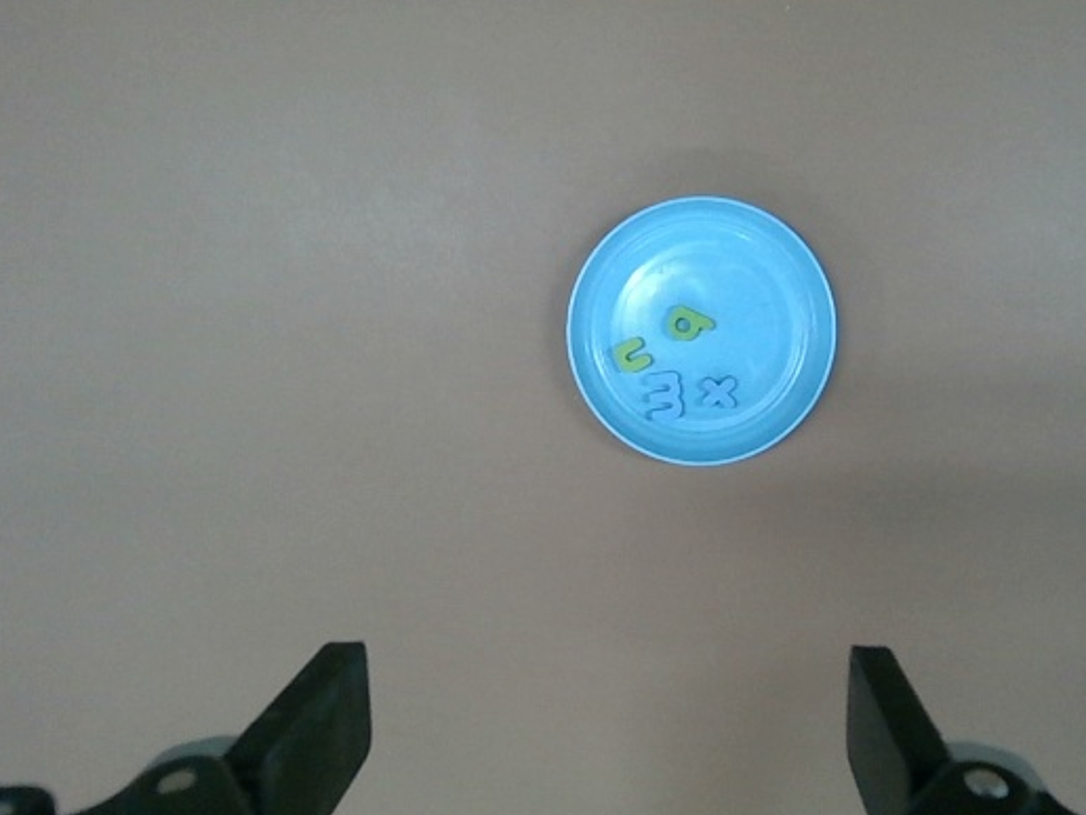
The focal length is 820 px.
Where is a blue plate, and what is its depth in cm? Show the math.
Position in the image: (701, 310)
Edge pixels: (700, 196), (700, 464)
Size in the image = 464 - 196 = 268 px
Real size: about 19.9 cm
Distance = focal length * real size / size in the image = 820 * 19.9 / 268 = 60.9 cm
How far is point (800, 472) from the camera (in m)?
0.64
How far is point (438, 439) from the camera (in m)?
0.64
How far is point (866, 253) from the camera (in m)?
0.62
